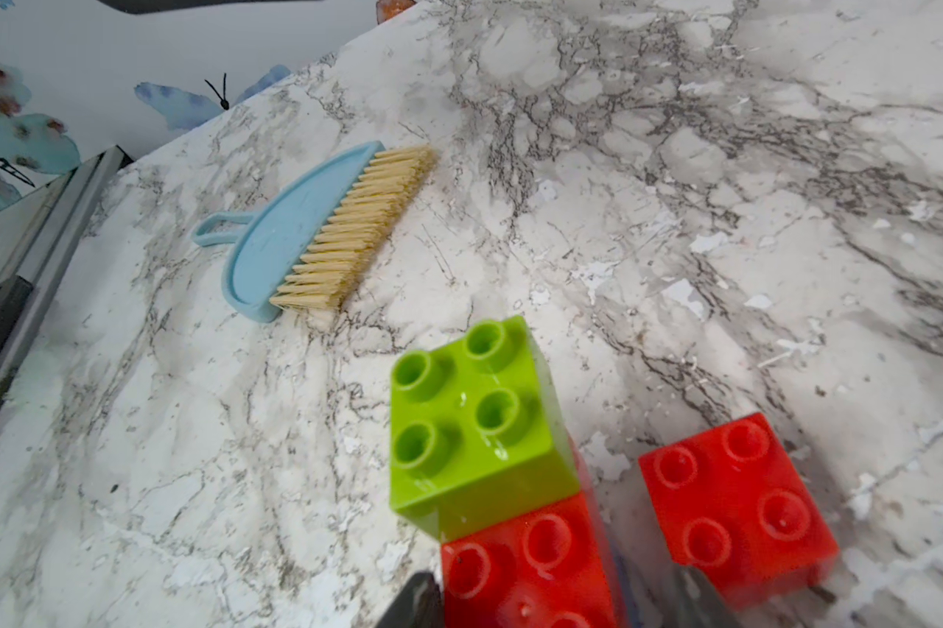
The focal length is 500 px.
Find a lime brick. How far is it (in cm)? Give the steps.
Pixel: (481, 448)
Edges: (436, 350), (501, 521)
Size in the image = sqrt((501 - 436)**2 + (521 - 350)**2) = 183 px
Actual size ~ 3.4 cm
Distance = focal length * actual size / size in the image = 500 * 3.4 / 183 = 9.3 cm
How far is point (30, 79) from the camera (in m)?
0.455
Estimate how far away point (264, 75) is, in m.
0.527
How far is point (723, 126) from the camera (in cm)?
21.6
